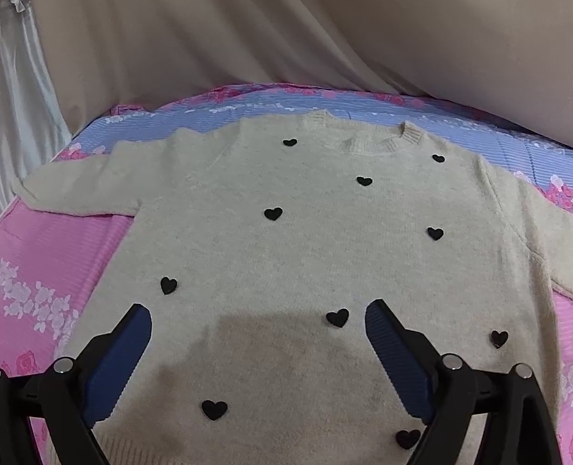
Weighing pixel 185,327 against pixel 185,199 for camera distance, the nearer is pixel 185,327.
The distance between the camera and pixel 229,6 comes out to 38.6 cm.
Out of pixel 399,148 and pixel 192,257, the one further from the camera is pixel 399,148.
The depth of pixel 209,71 is 50.8 cm.
The camera sees pixel 88,292 at a depth of 24.9 cm.
Pixel 88,292 and pixel 209,71 sit about 47.8 cm from each other.
